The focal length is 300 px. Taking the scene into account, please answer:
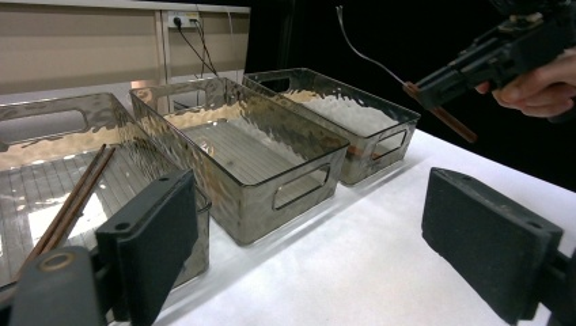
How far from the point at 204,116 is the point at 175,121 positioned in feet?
0.161

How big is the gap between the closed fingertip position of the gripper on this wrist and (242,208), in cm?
16.1

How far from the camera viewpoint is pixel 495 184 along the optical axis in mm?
451

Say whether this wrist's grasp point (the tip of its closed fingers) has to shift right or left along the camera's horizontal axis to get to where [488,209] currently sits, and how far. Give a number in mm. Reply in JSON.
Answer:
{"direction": "right", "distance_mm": 41}

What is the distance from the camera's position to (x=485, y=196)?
0.080 meters

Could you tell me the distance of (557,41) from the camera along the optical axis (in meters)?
0.244

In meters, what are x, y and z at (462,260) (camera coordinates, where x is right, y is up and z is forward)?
(0.051, -0.028, 0.084)

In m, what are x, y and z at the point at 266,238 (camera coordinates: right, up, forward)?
(-0.020, -0.078, 0.302)

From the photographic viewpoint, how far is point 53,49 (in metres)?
1.197

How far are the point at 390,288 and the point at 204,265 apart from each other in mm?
169

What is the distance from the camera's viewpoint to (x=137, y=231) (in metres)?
0.066

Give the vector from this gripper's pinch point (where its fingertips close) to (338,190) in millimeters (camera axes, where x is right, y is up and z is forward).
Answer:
(58, -30, 274)

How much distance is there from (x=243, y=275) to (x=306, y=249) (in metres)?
0.069

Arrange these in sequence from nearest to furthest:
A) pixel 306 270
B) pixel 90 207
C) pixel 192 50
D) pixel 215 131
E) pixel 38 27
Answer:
pixel 306 270
pixel 90 207
pixel 215 131
pixel 38 27
pixel 192 50

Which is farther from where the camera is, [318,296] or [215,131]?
[215,131]

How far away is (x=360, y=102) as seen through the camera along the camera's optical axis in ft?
1.704

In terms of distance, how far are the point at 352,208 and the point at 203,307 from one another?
20.3 cm

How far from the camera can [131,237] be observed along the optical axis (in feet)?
0.209

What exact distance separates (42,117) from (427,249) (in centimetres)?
47.6

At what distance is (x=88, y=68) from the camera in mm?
1312

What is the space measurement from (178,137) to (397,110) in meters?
0.340

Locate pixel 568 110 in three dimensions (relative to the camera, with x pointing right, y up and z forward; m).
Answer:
(0.274, 0.051, 0.284)

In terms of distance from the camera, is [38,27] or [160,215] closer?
[160,215]

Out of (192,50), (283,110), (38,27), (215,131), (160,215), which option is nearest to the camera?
(160,215)

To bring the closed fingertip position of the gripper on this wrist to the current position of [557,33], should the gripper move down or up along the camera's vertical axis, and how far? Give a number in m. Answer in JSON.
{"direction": "up", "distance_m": 0.113}

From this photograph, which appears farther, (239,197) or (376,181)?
(376,181)

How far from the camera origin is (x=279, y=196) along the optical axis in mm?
359
